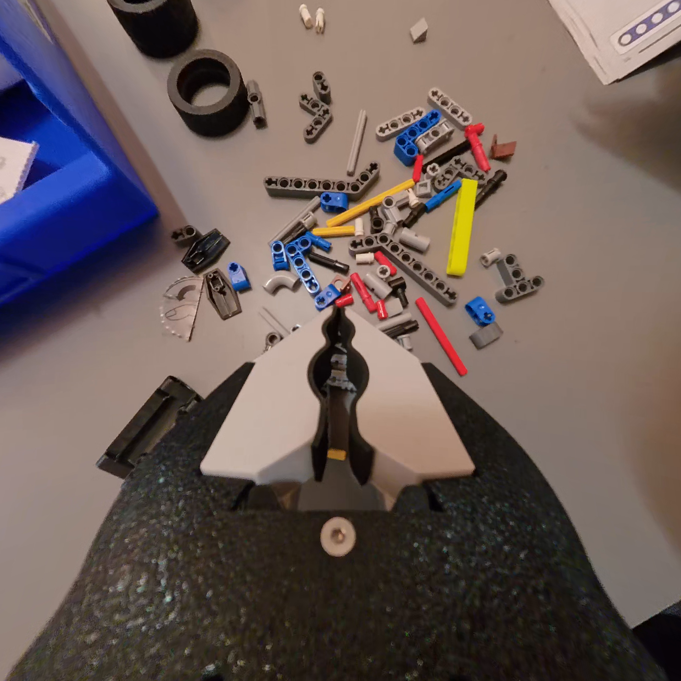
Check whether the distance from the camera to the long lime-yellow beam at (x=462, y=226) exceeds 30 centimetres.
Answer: nope
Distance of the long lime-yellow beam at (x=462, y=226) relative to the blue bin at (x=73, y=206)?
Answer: 18.1 centimetres
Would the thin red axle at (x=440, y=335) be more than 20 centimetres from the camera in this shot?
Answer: nope
